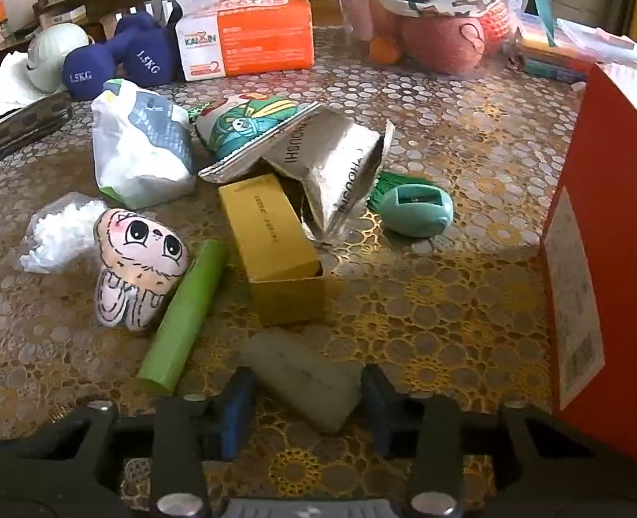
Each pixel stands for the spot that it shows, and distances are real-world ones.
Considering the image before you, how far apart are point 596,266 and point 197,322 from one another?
0.17m

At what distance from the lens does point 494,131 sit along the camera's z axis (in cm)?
31.4

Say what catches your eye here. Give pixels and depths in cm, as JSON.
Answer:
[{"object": "cartoon-faced pouch", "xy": [136, 269], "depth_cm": 18.2}, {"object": "blue dumbbells", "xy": [115, 56], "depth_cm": 40.7}, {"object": "yellow carton", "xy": [270, 247], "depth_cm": 18.3}, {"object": "silver foil packet", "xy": [341, 159], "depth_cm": 21.4}, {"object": "pale grey-green block", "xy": [305, 380], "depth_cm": 15.7}, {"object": "green tube", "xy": [184, 316], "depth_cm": 17.9}]

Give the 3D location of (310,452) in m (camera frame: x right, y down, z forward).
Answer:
(-0.003, 0.072, 0.151)

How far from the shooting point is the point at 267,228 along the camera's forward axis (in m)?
0.19

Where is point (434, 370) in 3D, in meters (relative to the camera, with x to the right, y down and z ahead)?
(0.049, 0.046, 0.173)

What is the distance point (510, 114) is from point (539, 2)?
10.9 cm

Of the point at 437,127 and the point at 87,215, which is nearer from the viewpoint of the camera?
the point at 87,215

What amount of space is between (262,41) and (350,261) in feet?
0.89

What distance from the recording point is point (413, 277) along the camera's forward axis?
0.690ft

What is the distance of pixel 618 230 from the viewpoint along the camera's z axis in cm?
12.4

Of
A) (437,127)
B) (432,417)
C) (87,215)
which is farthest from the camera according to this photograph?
(437,127)

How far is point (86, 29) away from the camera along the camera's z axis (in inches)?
57.21

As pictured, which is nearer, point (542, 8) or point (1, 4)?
point (542, 8)

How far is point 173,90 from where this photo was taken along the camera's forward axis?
395 mm

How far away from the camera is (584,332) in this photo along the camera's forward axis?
0.14 metres

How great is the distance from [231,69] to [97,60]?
149mm

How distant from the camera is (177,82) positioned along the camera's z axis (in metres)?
0.41
